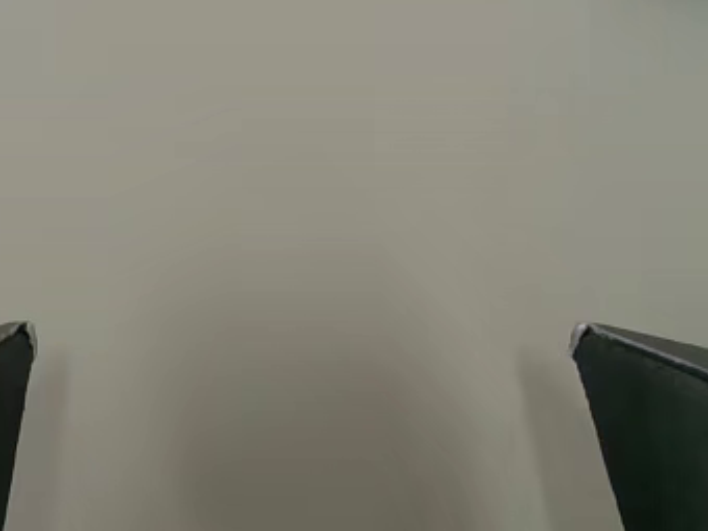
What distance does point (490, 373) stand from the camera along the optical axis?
12.1 cm

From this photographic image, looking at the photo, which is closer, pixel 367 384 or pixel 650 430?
pixel 650 430

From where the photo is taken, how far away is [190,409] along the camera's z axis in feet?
0.37

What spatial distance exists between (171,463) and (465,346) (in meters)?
0.04

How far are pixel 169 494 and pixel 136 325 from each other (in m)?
0.03

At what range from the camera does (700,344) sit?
12.6 cm

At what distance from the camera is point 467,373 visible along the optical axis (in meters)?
0.12

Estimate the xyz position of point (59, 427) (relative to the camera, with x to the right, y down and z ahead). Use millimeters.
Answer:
(-41, 22, 108)

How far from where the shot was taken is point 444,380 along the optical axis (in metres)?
0.12

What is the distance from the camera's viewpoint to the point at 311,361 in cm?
11.8

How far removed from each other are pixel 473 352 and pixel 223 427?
38mm

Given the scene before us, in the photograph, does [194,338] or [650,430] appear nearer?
[650,430]

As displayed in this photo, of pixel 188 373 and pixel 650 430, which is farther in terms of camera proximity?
pixel 188 373

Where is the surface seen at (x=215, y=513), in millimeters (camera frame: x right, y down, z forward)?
(-18, 33, 105)

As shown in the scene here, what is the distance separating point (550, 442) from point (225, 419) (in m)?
0.04

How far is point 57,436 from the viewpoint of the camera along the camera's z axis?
0.11 m

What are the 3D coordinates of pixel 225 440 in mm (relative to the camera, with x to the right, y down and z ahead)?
(-18, 24, 110)

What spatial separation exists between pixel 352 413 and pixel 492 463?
20 mm

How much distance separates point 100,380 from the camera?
0.369 ft

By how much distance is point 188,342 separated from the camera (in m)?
0.12

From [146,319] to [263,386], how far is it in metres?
0.02
